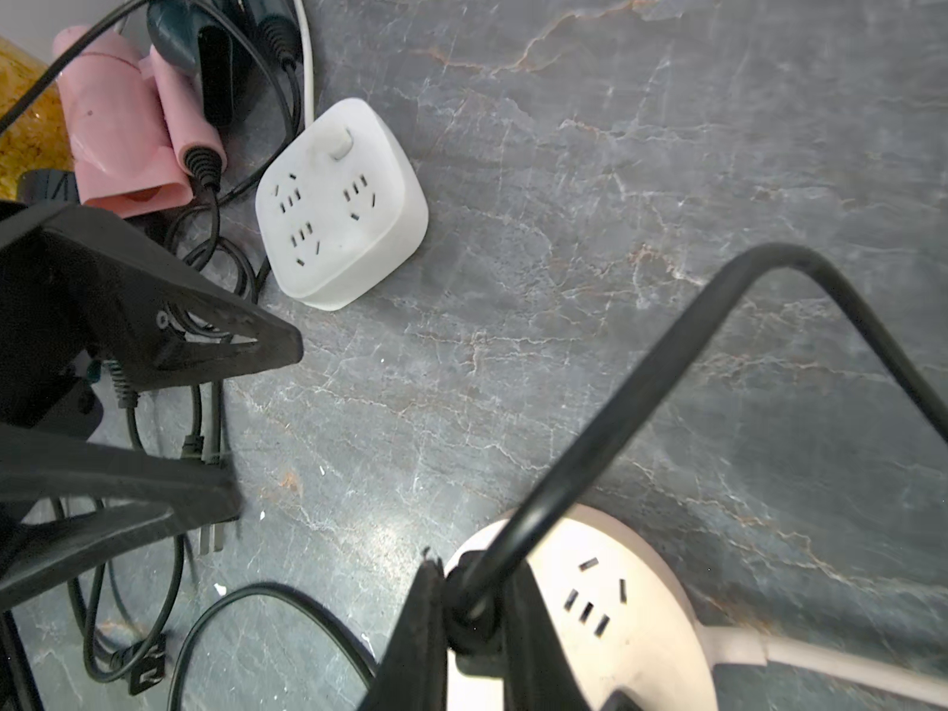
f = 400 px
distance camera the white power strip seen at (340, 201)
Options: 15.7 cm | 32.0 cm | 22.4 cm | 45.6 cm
22.4 cm
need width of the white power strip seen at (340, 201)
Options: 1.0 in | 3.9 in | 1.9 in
3.9 in
